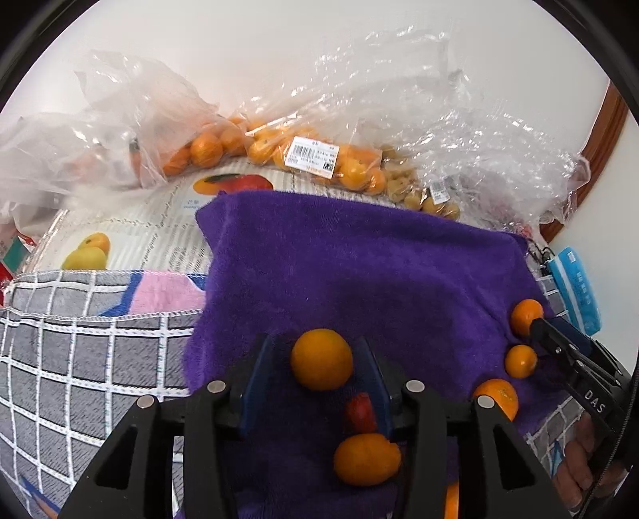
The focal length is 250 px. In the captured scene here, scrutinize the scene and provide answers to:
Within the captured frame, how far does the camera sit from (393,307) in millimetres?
180

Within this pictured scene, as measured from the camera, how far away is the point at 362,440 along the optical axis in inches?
3.99

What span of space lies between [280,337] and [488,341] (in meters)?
0.185

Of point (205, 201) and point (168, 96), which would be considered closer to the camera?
point (168, 96)

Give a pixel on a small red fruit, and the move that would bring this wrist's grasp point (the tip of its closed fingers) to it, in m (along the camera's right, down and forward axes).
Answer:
(362, 413), offset (0.025, 0.037, -0.017)

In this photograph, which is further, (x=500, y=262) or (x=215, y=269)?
(x=500, y=262)

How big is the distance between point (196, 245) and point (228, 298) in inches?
3.18

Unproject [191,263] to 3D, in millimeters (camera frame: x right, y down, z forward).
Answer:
(-93, -10, 168)

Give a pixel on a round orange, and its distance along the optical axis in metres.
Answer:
(322, 359), 0.119 metres

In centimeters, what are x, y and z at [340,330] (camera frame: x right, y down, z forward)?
(1.7, 3.5, 15.9)

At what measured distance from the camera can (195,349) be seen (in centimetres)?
10.9

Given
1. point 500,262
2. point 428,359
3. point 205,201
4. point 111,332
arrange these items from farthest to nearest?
point 500,262 > point 205,201 > point 428,359 > point 111,332

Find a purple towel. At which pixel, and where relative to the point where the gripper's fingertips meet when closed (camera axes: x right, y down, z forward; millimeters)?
(360, 272), offset (35, -39, 61)

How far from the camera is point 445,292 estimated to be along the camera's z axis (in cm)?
20.1

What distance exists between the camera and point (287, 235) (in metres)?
0.175

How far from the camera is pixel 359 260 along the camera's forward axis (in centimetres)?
19.8

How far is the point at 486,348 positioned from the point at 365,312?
123 millimetres

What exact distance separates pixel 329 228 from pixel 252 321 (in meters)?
0.099

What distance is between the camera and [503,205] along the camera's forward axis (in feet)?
0.824

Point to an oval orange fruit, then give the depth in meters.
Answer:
(366, 459), 0.092 meters

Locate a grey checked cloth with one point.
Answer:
(80, 359)

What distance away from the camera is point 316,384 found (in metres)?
0.119
